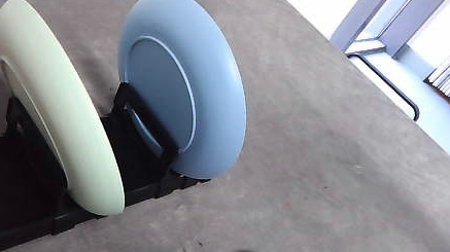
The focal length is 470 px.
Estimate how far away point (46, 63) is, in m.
0.308
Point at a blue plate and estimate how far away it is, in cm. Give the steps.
Pixel: (176, 59)
Edge pixels: (139, 0), (233, 163)
Size in the image = sqrt((233 - 139)^2 + (163 - 0)^2) = 188 px
Physical size: about 18.1 cm
Depth = focal length * physical size / size in the image = 470 * 18.1 / 188 = 45.2 cm
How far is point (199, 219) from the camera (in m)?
0.531
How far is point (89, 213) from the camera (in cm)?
45.9
